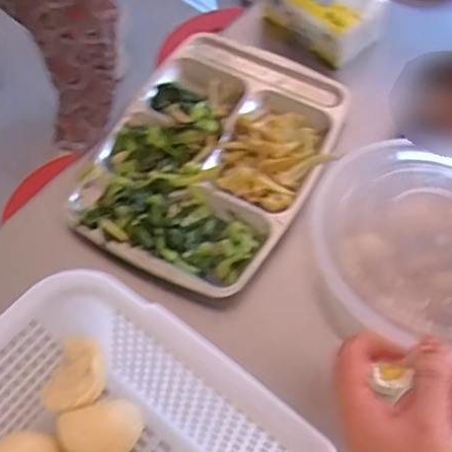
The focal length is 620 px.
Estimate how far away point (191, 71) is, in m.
0.73
